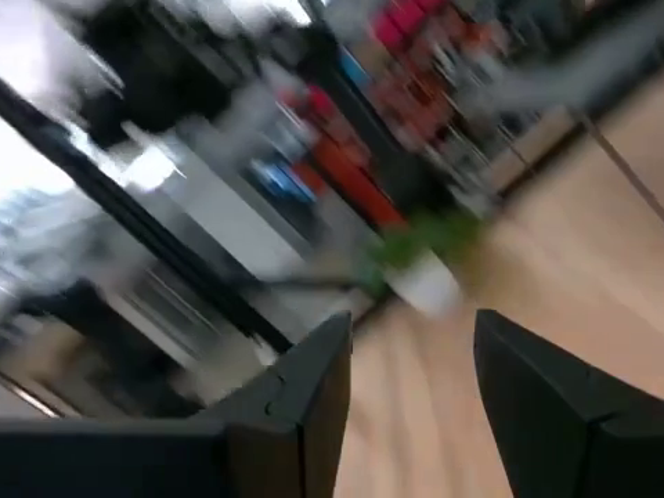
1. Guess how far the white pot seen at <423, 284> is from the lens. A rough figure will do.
22 inches.
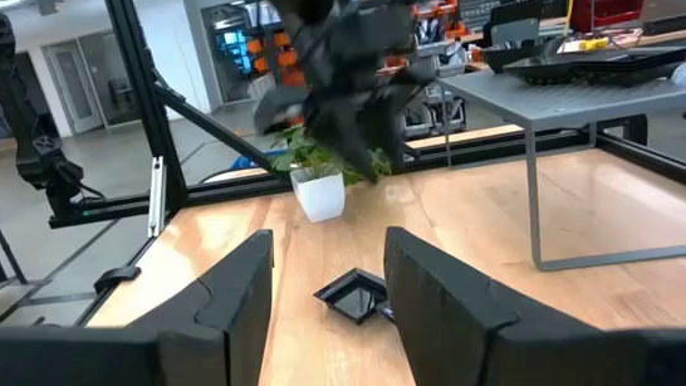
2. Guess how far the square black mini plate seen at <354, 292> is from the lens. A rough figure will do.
16 inches.
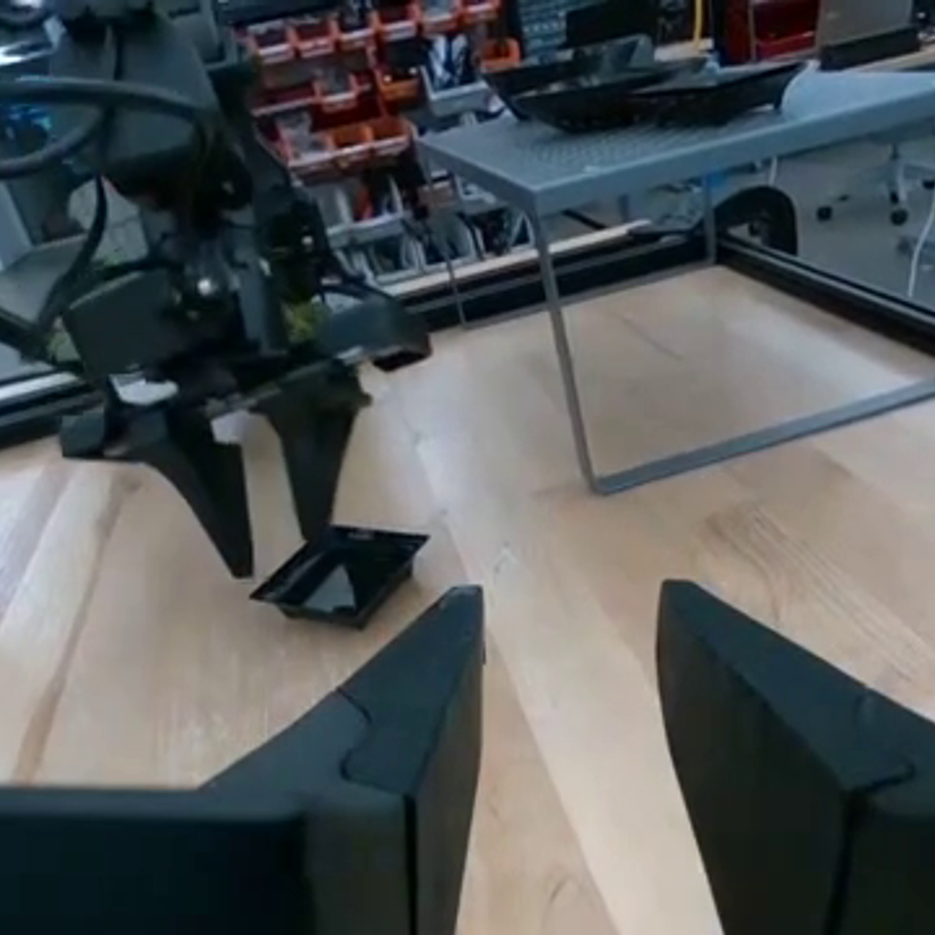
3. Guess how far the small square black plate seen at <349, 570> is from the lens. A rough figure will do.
15 inches.
